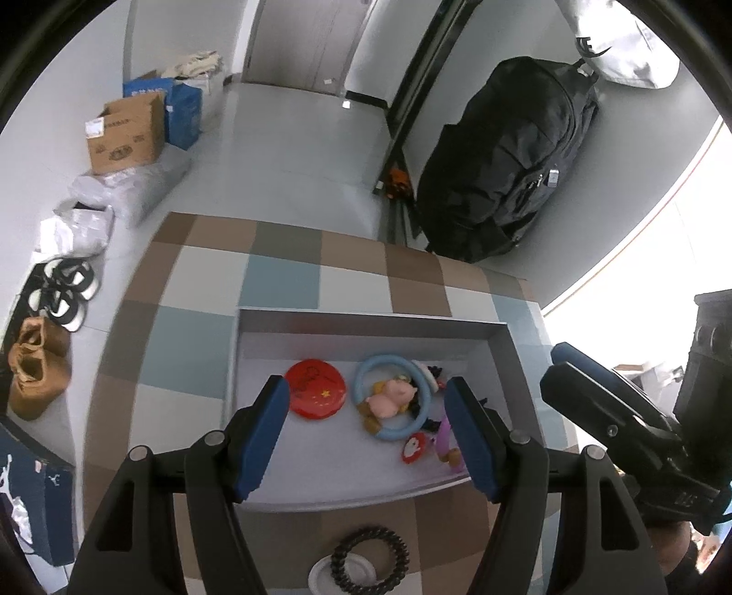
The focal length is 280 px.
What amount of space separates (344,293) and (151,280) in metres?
0.165

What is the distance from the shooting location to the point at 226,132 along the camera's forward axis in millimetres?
1048

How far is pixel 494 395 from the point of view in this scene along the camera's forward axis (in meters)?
0.191

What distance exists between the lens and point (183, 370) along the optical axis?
156 millimetres

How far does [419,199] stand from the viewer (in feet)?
1.879

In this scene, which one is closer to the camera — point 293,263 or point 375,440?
point 375,440

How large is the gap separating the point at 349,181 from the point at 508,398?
1109 mm

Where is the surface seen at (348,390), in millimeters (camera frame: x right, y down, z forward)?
(-11, 54, 188)

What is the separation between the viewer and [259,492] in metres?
0.133

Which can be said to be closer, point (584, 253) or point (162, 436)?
point (162, 436)

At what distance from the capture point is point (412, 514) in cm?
15.3

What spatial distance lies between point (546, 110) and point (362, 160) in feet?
3.618

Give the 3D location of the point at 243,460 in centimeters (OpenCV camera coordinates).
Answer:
(-3.4, 4.1, 6.6)

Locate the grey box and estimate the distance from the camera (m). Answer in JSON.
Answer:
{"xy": [500, 342], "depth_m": 0.192}

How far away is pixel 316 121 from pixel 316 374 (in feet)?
5.482

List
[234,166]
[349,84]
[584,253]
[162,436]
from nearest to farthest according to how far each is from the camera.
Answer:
1. [162,436]
2. [584,253]
3. [234,166]
4. [349,84]

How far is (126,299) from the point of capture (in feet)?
0.527

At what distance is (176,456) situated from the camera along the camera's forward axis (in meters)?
0.065
